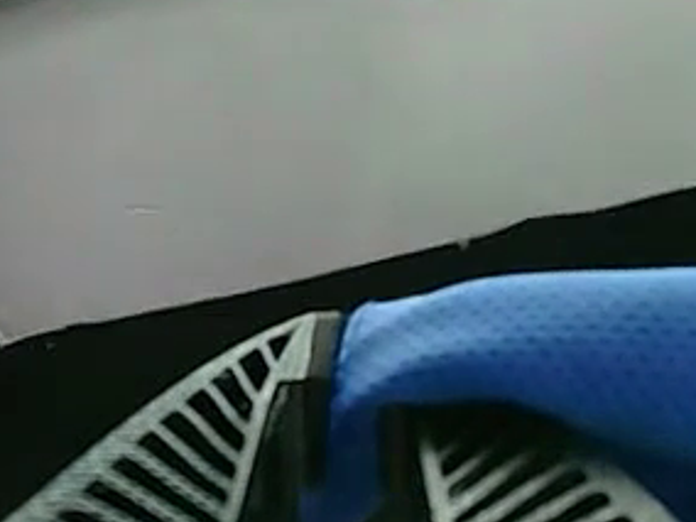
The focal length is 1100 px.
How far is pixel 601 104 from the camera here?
657 mm

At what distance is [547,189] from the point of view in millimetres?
701

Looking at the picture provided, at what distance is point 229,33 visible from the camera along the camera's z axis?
0.670 m

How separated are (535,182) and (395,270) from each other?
0.379 ft

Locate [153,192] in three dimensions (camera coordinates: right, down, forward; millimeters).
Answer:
(-130, -47, 758)

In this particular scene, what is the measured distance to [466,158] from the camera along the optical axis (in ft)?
2.289

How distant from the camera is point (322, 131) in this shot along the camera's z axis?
70.5 centimetres

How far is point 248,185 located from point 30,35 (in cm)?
16.3

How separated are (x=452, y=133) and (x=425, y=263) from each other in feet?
0.322

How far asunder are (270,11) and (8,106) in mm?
193

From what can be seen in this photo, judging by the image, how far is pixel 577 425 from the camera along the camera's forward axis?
0.109 meters

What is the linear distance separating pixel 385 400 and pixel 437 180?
23.67 inches

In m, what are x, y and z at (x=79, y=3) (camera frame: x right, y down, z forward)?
(-0.160, -0.154, 0.672)

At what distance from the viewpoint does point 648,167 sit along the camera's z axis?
2.220 feet

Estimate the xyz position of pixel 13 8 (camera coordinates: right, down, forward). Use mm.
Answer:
(-201, -153, 681)

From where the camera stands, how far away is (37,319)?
0.844 meters

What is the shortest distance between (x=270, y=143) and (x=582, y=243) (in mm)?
209

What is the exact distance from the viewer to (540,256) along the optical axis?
0.691 m
